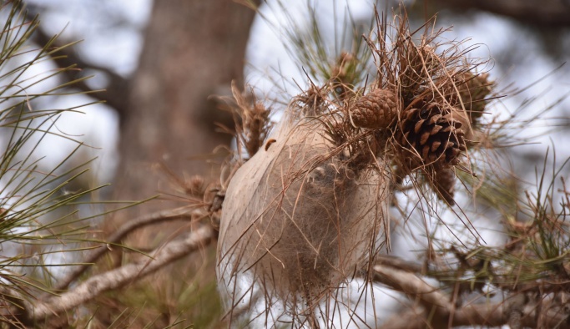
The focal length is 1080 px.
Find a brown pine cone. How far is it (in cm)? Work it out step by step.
Position in the image: (432, 135)
Edge pixels: (395, 134), (464, 138)
Size in the image = √((464 − 395)² + (138 − 134)²) = 69 px
Physical size ≈ 4.4 cm
Distance from the camera = focal length × physical size / size in the image = 1080 × 4.4 / 69 = 68.9 cm
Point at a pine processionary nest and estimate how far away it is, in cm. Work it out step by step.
Position in the image: (345, 170)
Edge pixels: (229, 311), (457, 43)
Size in the image = √((457 − 229)² + (311 − 43)²) = 352 px
Physical size ≈ 24.3 cm
Distance from the camera = focal length × physical size / size in the image = 1080 × 24.3 / 352 = 74.6 cm
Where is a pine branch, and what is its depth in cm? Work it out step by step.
Position in the image: (119, 275)
Edge pixels: (27, 317), (214, 232)
Size in the image = √((214 − 27)² + (317 − 232)²) = 205 px
Physical size ≈ 16.7 cm
Distance from the camera = focal length × physical size / size in the image = 1080 × 16.7 / 205 = 88.0 cm
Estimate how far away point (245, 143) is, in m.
0.867
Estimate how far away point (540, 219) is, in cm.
86.2
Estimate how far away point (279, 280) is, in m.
0.771
